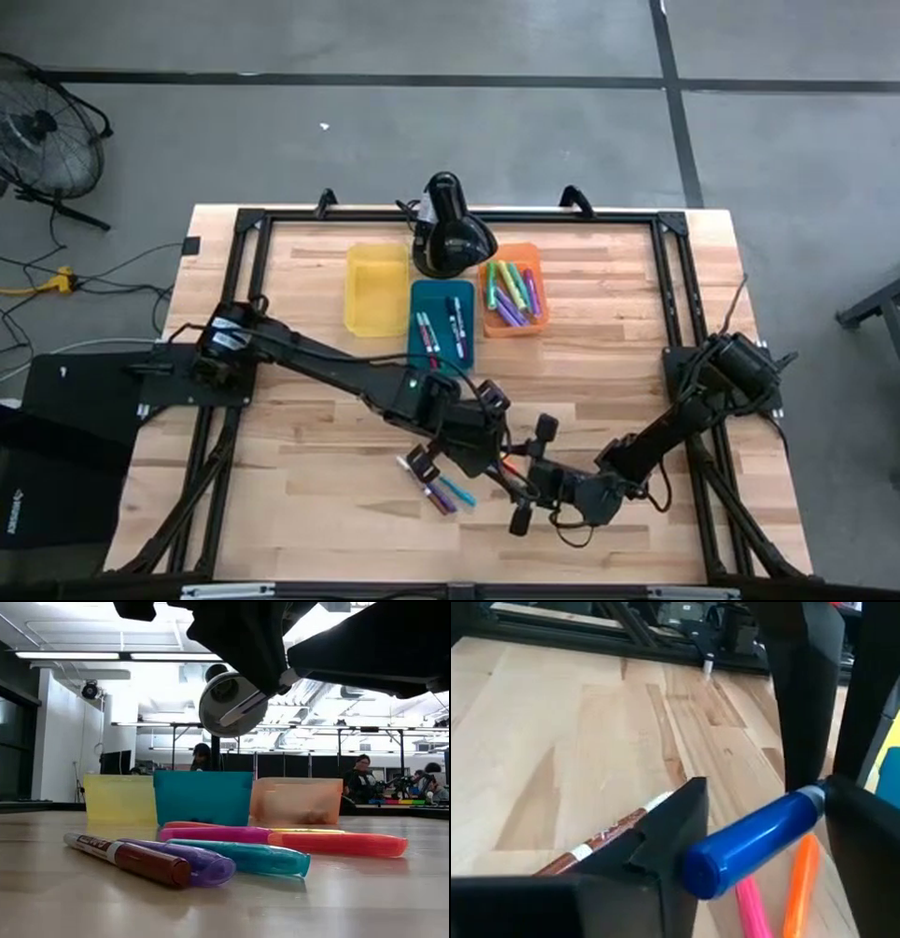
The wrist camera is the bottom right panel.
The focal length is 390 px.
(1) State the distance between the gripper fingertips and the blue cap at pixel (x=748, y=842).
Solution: around 1.2 in
